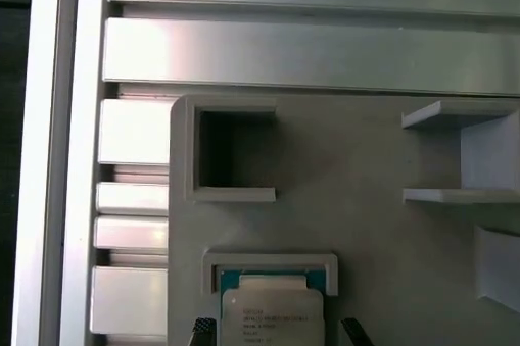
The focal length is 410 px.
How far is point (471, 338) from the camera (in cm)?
18.4
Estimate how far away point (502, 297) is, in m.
0.169
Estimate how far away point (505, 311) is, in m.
0.184
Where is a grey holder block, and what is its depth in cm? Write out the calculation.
Location: (491, 130)
Edges: (464, 100), (466, 203)
Size in pixels = sqrt((466 - 464)**2 + (203 - 100)**2) = 103 px
Physical size ~ 3.8 cm
Distance = focal length * physical size / size in pixels = 410 * 3.8 / 103 = 15.1 cm
